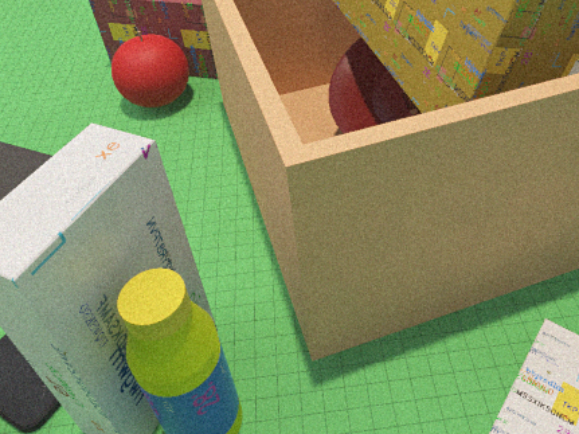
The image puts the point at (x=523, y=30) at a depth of 286 millimeters.
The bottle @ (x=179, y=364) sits 277 millimeters from the camera.
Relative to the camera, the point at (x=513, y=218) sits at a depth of 333 millimeters.
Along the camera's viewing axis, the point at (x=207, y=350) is 286 millimeters out.
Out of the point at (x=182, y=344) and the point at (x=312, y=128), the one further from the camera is the point at (x=312, y=128).
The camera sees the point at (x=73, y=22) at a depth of 732 millimeters.
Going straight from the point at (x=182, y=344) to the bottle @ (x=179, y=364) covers 10 millimeters.
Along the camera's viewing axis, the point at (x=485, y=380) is 355 millimeters out.
